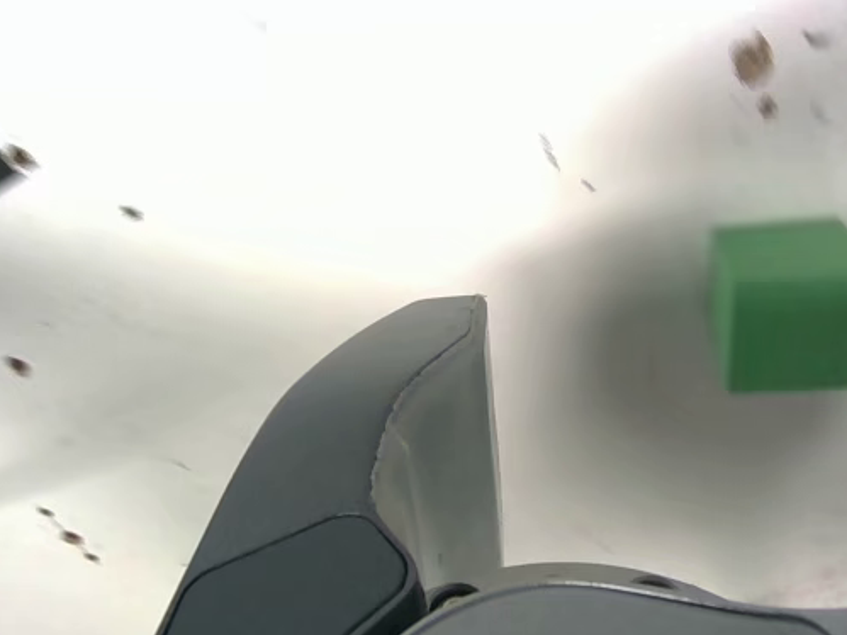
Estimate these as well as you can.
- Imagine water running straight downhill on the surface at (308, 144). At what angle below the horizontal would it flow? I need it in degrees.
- Roughly 0°.
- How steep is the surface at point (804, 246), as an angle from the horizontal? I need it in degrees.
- Roughly 89°.
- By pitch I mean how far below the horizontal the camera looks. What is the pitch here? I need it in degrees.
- Roughly 58°.
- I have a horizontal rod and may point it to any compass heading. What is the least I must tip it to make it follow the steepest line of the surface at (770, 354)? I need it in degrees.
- Roughly 1°.
